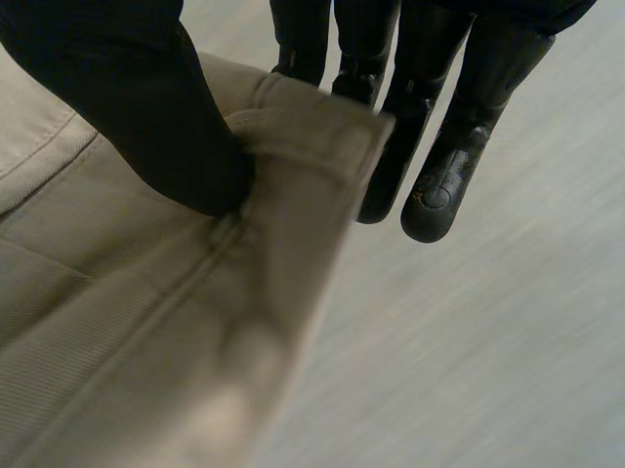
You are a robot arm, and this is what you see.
real distance point column 535, row 430 to point column 442, row 452 = 11.0 centimetres
spatial distance point column 443, row 416 to point column 588, row 70 = 49.5 centimetres
point column 535, row 430 distance to camera = 44.4 centimetres
point column 590, row 160 ↔ point column 438, row 331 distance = 29.7 centimetres
point column 443, row 416 depth estimate = 46.6 centimetres
point column 590, row 160 camera distance = 49.3 centimetres
